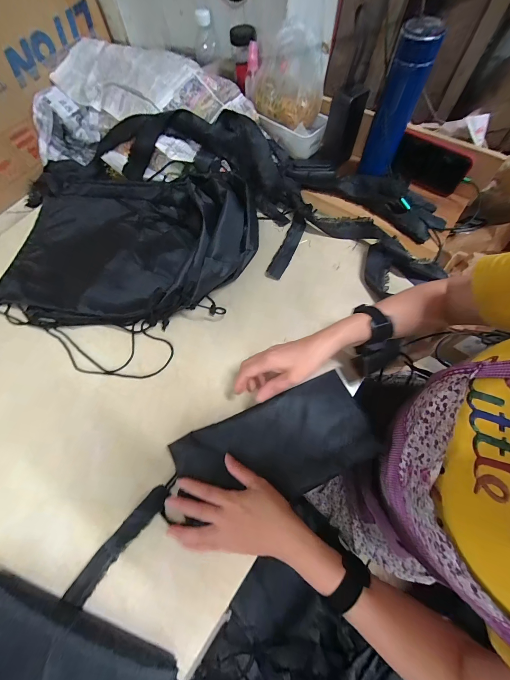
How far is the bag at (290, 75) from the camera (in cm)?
54.3
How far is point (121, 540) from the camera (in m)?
0.347
